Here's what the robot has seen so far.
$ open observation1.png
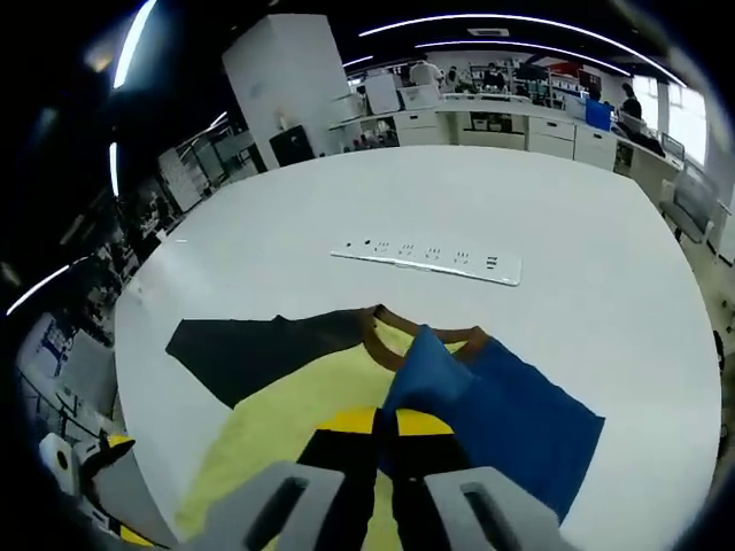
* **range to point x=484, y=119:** 124.2 in
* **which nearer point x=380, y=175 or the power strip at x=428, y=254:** the power strip at x=428, y=254
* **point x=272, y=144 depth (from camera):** 81.1 in
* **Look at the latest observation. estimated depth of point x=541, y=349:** 8.2 in
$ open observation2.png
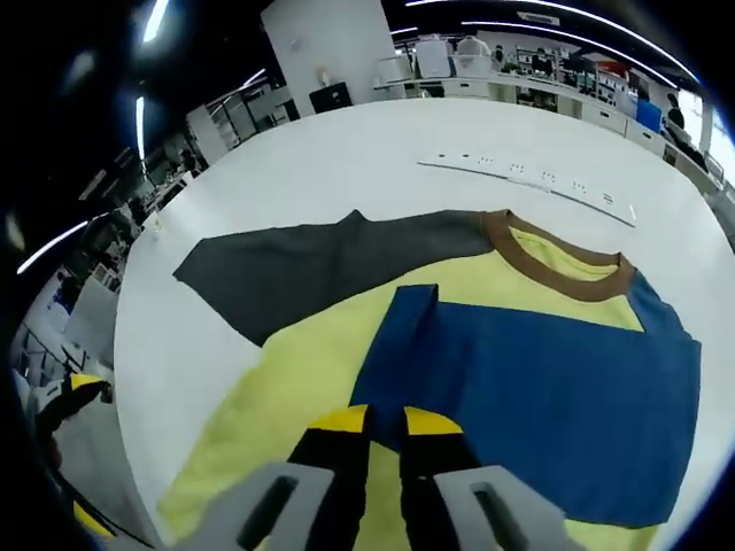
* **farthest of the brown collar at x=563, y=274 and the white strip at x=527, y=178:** the white strip
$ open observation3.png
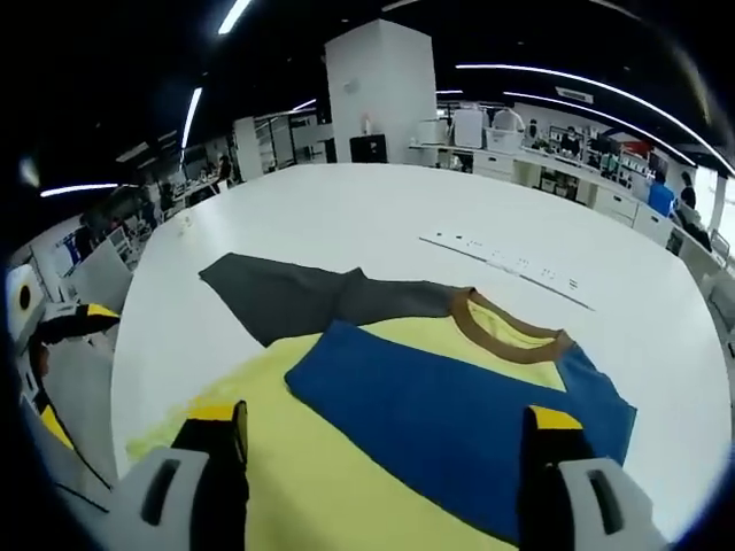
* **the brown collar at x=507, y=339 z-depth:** 8.2 in
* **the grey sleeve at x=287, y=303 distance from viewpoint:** 11.0 in
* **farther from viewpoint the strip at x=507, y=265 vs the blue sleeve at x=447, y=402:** the strip
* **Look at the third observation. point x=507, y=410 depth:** 6.0 in
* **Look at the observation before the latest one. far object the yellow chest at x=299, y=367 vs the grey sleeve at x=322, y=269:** the grey sleeve
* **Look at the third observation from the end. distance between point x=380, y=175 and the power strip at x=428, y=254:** 14.6 in
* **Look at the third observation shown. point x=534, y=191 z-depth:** 24.7 in
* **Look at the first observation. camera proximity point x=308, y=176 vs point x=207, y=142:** point x=308, y=176
